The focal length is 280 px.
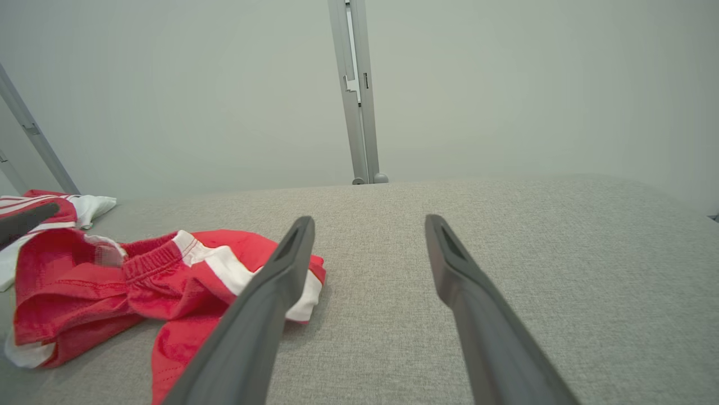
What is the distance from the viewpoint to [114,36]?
2.034ft

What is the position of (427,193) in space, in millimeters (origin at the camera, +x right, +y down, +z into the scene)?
(96, -11, 384)

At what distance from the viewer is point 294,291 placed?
0.282 ft

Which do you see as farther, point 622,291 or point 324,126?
point 324,126

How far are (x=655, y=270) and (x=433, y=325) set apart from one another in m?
0.205

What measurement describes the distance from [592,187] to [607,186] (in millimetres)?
19

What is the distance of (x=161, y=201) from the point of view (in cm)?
46.7

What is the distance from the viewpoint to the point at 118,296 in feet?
0.733

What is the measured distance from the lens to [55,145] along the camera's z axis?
0.774 m

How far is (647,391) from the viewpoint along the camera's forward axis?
15.6cm

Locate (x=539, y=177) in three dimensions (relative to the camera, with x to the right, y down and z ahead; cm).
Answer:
(25.8, -3.4, 39.1)

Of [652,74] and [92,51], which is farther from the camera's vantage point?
[92,51]

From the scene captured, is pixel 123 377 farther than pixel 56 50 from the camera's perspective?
No

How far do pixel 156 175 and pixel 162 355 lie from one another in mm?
752

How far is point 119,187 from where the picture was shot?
813mm

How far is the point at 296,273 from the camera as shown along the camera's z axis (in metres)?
0.087

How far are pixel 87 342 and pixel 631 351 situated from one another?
40.9cm
